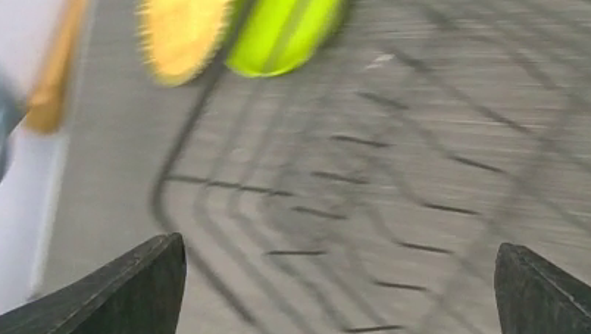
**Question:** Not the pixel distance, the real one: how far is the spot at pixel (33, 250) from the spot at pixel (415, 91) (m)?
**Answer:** ~0.590 m

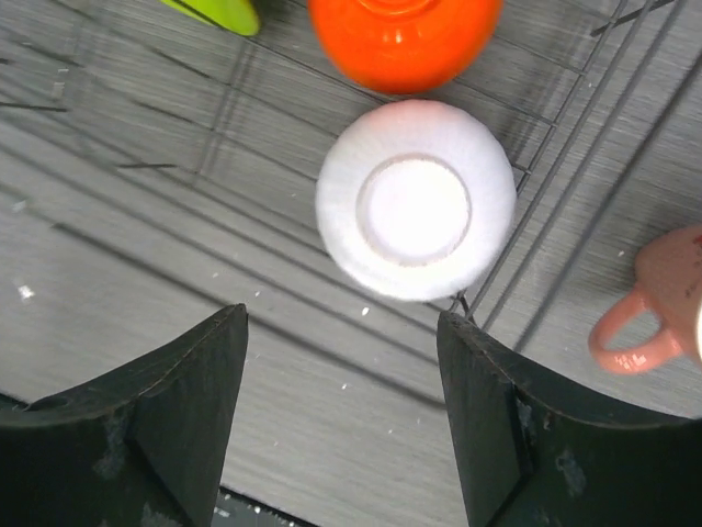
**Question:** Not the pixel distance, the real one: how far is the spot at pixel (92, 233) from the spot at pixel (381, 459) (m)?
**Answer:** ~0.282 m

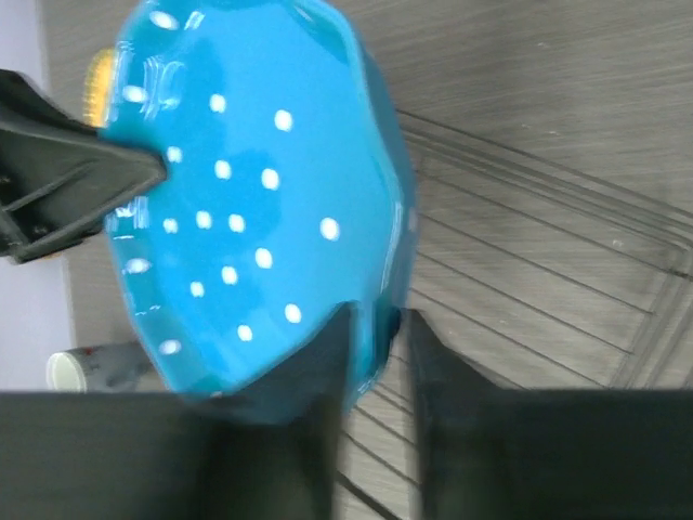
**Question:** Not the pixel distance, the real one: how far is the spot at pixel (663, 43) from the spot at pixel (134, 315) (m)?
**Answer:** ~0.364 m

